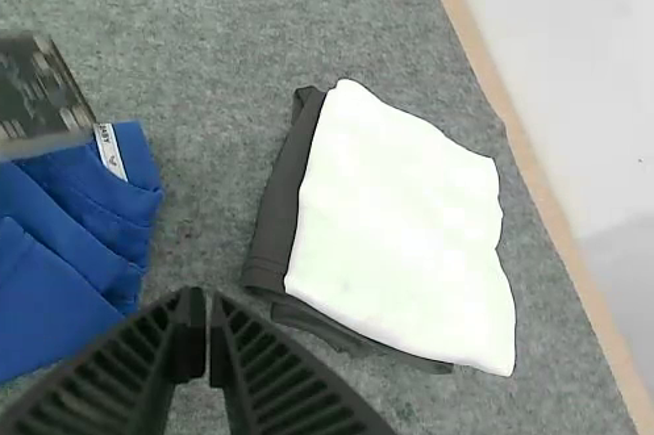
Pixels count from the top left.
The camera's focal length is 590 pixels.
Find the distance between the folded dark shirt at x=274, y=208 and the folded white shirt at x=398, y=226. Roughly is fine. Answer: It comes to 8 centimetres.
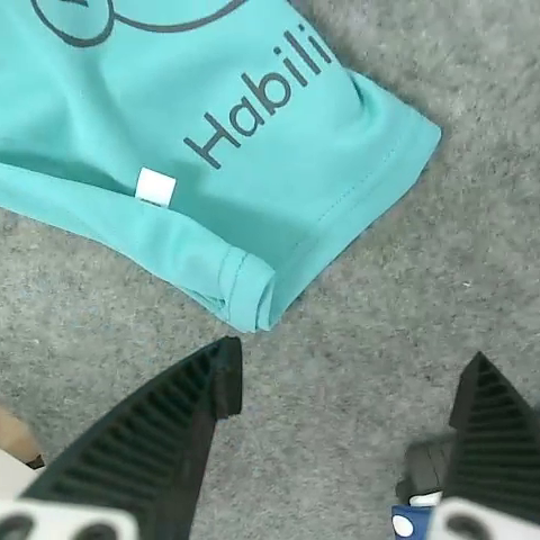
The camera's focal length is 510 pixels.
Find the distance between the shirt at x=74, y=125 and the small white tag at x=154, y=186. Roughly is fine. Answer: It comes to 4 centimetres.
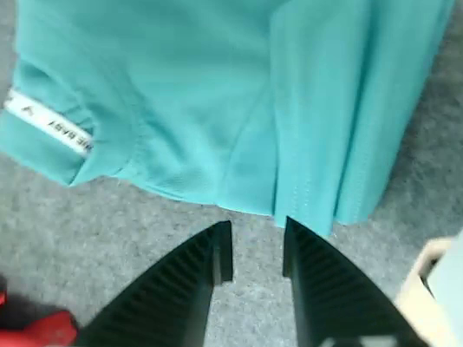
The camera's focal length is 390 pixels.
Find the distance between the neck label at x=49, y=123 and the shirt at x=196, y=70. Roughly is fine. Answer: It comes to 7 centimetres.
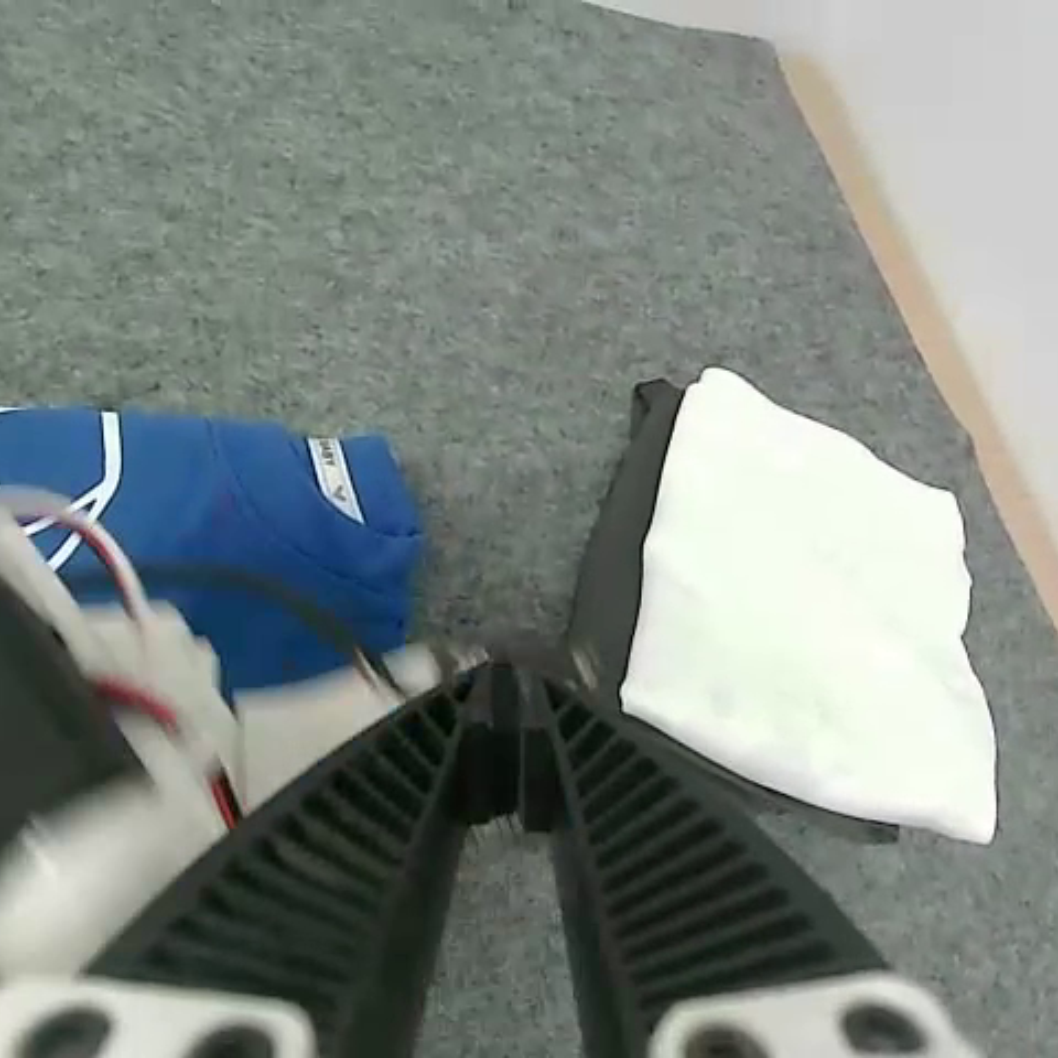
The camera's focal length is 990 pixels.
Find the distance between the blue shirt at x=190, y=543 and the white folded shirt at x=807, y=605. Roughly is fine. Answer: It comes to 23 centimetres.
